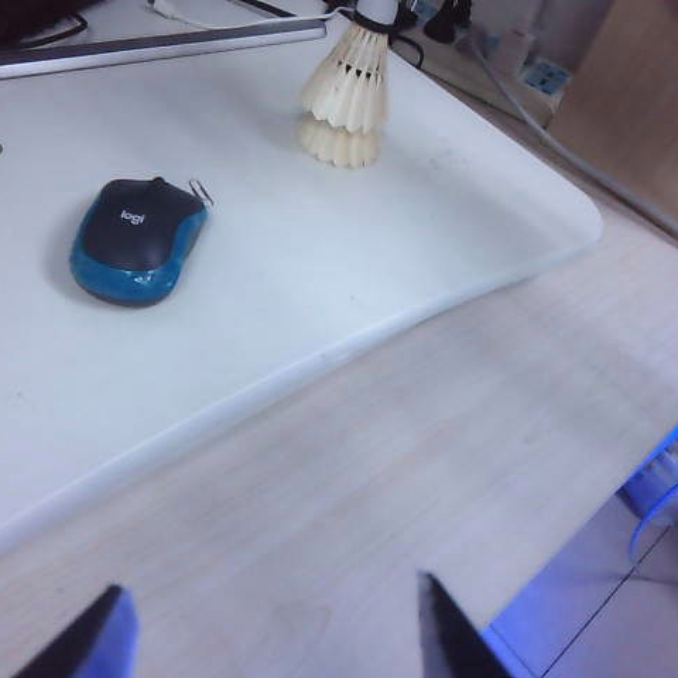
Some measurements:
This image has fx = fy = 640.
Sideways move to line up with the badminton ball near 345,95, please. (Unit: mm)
11 millimetres right
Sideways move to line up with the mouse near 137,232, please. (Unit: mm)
94 millimetres left
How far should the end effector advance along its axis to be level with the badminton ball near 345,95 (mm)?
398 millimetres
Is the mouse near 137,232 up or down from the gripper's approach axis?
down
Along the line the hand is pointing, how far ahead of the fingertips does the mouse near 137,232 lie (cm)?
24.4 centimetres
